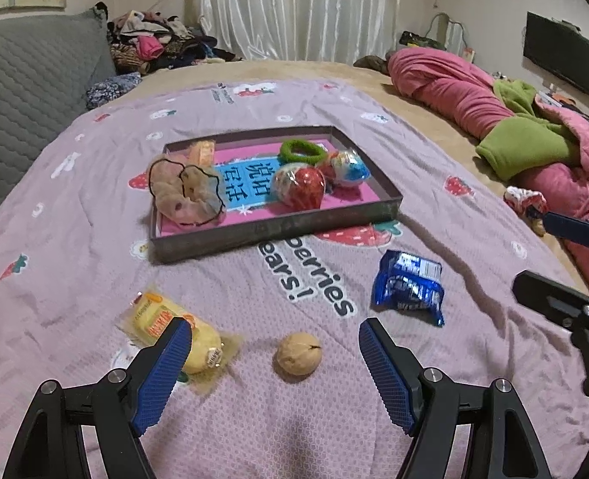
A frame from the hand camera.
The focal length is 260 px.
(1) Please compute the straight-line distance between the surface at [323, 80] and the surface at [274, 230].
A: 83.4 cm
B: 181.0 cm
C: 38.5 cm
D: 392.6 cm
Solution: A
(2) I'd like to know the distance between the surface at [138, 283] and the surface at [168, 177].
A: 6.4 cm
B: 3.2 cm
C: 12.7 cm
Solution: C
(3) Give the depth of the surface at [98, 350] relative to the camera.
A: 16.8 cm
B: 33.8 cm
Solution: A
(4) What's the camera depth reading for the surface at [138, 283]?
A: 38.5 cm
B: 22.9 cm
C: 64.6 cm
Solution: B
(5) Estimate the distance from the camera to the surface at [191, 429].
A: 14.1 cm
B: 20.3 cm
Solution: A
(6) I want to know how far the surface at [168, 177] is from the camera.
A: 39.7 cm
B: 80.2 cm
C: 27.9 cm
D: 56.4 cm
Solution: C
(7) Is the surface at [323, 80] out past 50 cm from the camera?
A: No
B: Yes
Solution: B
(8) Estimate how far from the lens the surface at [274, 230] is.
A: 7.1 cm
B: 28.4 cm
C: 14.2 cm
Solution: B
